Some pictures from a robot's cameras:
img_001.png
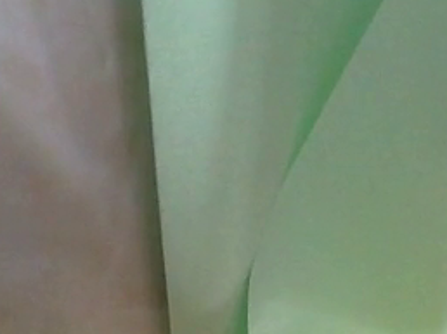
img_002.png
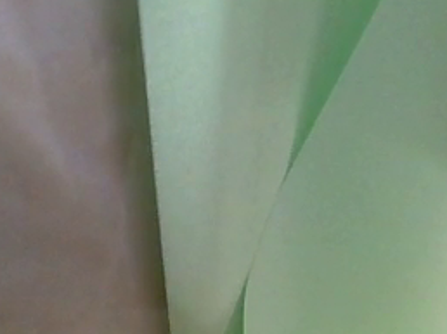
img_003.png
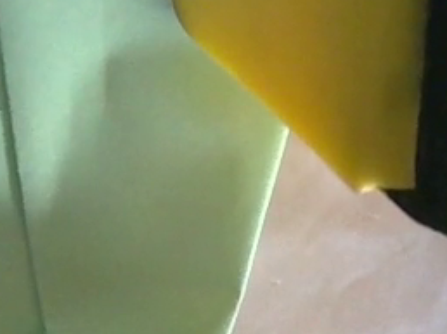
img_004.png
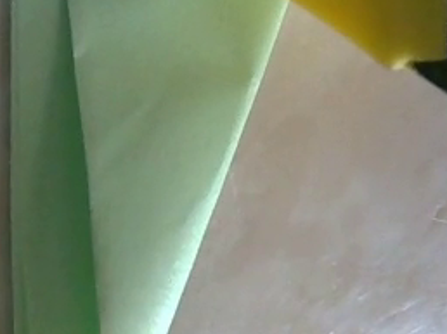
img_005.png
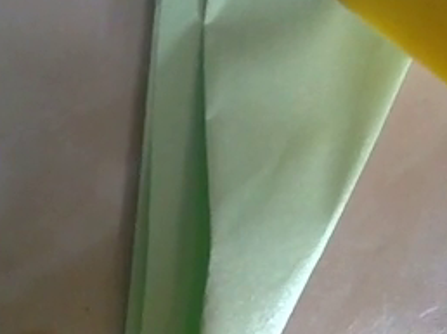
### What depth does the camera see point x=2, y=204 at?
The camera sees point x=2, y=204 at a depth of 2.6 in.

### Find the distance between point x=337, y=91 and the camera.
Point x=337, y=91 has a depth from the camera of 3.3 in.

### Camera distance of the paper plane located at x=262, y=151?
From where the picture was taken, the paper plane located at x=262, y=151 is about 3.2 in away.

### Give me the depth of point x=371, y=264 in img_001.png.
From where the picture was taken, point x=371, y=264 in img_001.png is about 3.8 in away.

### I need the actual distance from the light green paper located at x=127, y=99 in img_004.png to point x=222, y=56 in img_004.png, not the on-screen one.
The segment joining the light green paper located at x=127, y=99 in img_004.png and point x=222, y=56 in img_004.png has a length of 0.6 in.

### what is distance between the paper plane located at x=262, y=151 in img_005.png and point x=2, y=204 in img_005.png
Straight-line distance, the paper plane located at x=262, y=151 in img_005.png to point x=2, y=204 in img_005.png: 1.2 in.

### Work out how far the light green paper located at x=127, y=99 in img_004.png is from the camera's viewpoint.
The range from the camera to the light green paper located at x=127, y=99 in img_004.png is 3.3 in.

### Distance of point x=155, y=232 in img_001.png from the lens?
Seen from the camera, point x=155, y=232 in img_001.png lies at a depth of 3.2 in.

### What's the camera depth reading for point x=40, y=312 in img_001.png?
From the look of it, point x=40, y=312 in img_001.png is 2.9 in from the camera.

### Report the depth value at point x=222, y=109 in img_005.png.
The distance from the camera to point x=222, y=109 in img_005.png is 3.0 in.

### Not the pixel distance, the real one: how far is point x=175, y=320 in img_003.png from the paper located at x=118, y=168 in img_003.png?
The actual distance between point x=175, y=320 in img_003.png and the paper located at x=118, y=168 in img_003.png is close to 0.9 in.

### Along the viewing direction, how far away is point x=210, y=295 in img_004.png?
Point x=210, y=295 in img_004.png has a depth from the camera of 4.0 in.

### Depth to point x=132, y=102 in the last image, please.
In camera coordinates, point x=132, y=102 in the last image has a depth of 2.8 in.

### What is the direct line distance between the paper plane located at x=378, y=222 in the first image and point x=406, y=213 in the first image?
Going straight from the paper plane located at x=378, y=222 in the first image to point x=406, y=213 in the first image covers 0.2 in.

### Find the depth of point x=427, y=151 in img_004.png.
The z-distance from the camera to point x=427, y=151 in img_004.png is 4.9 in.

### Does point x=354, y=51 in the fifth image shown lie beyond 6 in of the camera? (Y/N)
N.

